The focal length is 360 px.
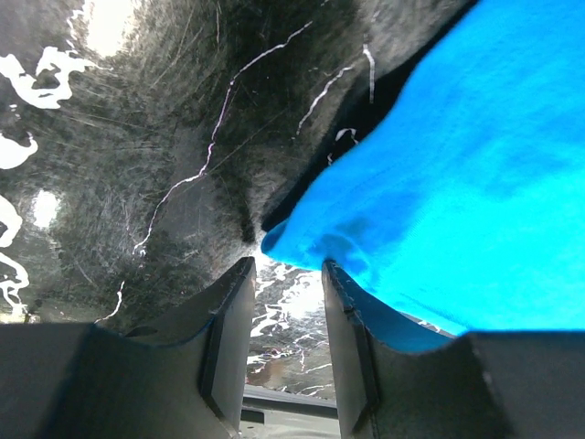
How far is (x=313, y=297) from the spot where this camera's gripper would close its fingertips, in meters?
0.044

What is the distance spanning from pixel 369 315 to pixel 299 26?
75 millimetres

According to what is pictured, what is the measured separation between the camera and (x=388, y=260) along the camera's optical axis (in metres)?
0.143

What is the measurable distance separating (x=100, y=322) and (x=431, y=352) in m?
0.196

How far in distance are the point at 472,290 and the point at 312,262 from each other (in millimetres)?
95

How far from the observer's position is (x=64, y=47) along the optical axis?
0.293 ft

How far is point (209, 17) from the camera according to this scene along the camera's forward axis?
0.087 metres

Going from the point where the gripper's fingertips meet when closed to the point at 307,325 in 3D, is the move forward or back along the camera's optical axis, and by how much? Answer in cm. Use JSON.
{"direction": "forward", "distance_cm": 5.9}

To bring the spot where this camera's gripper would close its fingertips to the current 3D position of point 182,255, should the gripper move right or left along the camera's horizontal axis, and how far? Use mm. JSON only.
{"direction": "left", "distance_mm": 46}

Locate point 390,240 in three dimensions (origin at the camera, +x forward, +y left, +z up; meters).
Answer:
(0.136, -0.037, -0.007)

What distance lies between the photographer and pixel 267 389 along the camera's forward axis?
0.287 meters

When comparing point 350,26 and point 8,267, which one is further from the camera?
point 8,267

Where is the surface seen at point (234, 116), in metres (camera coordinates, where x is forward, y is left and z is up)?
(0.107, 0.018, 0.032)

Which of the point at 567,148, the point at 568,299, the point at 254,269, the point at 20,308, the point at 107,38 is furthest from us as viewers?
the point at 568,299

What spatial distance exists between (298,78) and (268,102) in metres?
0.011

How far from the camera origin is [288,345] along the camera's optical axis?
0.745ft

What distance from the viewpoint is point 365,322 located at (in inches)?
3.27

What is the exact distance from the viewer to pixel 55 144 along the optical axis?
109 mm

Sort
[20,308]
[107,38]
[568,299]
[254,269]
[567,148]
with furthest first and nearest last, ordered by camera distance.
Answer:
[568,299] > [20,308] > [254,269] > [567,148] > [107,38]

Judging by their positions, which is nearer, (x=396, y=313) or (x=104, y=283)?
(x=396, y=313)

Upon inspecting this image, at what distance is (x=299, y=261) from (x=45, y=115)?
0.326 feet

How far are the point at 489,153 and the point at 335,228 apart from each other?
5.7 centimetres

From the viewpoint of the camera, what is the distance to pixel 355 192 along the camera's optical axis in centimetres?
12.3

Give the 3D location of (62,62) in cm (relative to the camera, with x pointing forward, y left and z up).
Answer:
(9.2, 6.0, 4.2)

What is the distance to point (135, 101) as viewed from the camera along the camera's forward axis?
101 millimetres

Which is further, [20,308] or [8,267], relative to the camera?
[20,308]

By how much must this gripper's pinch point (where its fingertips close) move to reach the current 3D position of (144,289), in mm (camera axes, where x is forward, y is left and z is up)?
(22, 70, -13)
